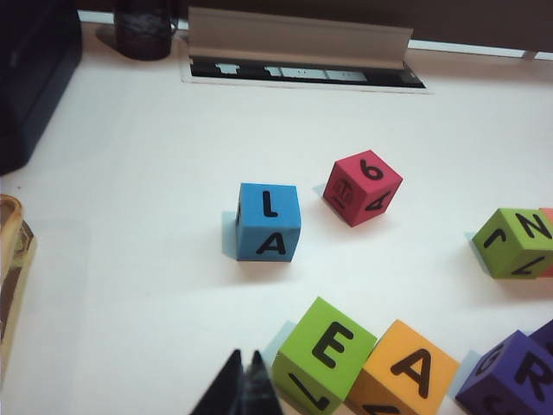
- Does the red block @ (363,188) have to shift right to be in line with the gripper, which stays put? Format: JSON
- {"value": false}
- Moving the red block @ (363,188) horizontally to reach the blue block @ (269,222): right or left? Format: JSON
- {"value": "left"}
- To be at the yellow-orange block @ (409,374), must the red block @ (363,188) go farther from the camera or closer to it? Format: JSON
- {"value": "closer"}
